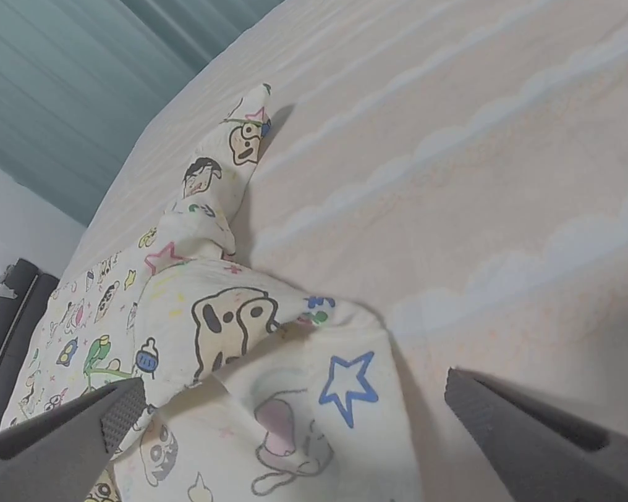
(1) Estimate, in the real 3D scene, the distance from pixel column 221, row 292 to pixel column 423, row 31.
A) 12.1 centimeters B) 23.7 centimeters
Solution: B
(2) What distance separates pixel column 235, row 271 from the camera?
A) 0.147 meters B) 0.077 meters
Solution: A
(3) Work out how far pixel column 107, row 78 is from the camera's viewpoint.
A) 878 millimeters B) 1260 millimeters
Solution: B
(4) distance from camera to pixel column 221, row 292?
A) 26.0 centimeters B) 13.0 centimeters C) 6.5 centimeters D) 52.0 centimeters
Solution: B
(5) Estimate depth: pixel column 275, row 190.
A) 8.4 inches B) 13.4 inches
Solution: A
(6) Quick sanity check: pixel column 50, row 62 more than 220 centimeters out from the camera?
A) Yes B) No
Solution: B
